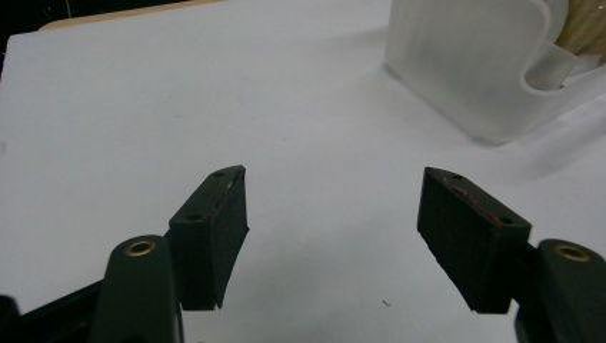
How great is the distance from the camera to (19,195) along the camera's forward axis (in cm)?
18.4

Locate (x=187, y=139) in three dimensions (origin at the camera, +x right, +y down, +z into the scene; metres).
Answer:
(-0.081, -0.023, 0.217)

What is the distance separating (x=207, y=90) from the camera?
25.1 cm

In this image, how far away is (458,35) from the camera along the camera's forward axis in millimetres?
198

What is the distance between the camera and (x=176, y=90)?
25.0cm

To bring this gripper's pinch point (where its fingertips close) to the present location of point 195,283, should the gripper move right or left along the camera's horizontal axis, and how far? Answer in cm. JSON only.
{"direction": "left", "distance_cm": 3.5}

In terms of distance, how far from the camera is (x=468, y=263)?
0.078m

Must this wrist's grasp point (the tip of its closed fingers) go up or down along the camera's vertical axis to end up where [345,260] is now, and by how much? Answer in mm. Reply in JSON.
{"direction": "down", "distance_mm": 40}

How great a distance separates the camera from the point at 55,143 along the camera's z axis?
0.692 feet

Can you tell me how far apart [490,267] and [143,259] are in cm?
7.6

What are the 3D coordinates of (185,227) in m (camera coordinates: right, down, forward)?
(-0.026, 0.012, 0.069)

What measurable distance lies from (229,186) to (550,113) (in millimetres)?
238

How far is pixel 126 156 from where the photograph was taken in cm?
20.6

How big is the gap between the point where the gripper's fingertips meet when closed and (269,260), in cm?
6.9

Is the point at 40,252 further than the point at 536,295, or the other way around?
the point at 40,252

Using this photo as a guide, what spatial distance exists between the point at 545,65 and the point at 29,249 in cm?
31.4

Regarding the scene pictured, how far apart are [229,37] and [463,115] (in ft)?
0.736

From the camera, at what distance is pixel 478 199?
0.080 metres

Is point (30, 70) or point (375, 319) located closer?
point (375, 319)

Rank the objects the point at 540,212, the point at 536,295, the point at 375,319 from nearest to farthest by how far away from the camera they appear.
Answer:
the point at 536,295 → the point at 375,319 → the point at 540,212

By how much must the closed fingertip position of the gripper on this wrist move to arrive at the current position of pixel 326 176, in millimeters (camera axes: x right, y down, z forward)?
(5, -4, 86)

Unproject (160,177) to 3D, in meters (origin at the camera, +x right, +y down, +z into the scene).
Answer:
(-0.090, 0.004, 0.195)

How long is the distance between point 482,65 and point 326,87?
0.374 feet

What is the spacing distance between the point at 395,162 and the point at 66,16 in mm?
1742

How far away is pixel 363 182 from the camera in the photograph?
0.198 m

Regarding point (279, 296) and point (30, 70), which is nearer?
point (279, 296)

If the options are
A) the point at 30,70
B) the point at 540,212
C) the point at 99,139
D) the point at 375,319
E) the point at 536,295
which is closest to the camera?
the point at 536,295
